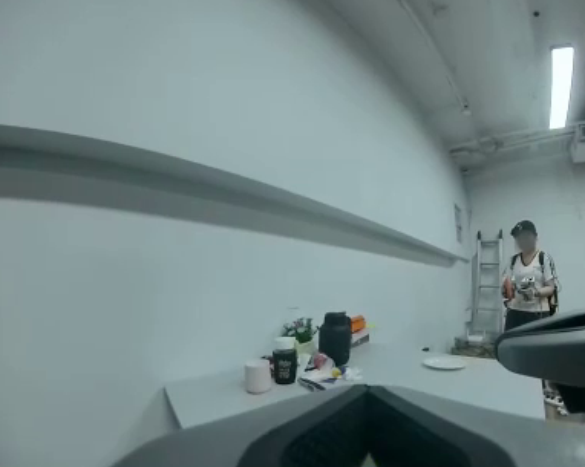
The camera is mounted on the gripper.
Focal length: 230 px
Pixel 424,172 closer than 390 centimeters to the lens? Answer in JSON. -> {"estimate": true}
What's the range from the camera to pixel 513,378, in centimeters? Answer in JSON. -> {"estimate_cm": 38.6}
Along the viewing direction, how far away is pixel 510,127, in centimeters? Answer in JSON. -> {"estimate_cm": 240.1}
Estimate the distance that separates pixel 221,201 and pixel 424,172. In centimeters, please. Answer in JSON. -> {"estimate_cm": 214.0}
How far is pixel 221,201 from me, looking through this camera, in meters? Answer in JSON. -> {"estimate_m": 0.883}
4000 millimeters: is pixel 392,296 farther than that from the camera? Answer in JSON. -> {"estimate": false}
